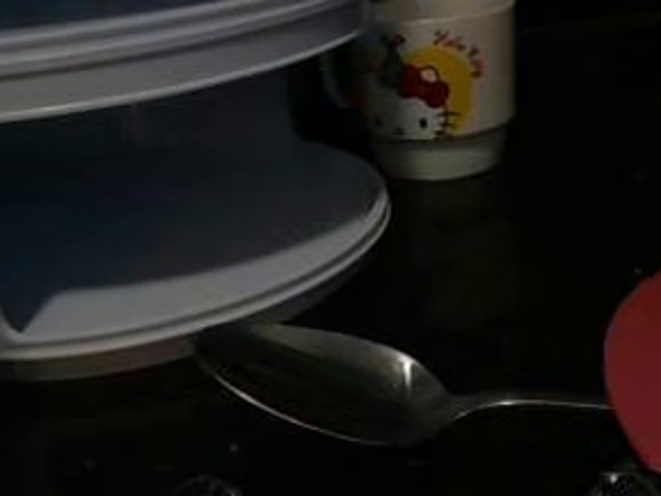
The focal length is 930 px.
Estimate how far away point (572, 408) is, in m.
0.241
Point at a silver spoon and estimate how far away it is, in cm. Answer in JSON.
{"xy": [348, 387], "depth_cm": 23.5}
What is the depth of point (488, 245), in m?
0.395
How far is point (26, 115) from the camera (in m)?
0.281
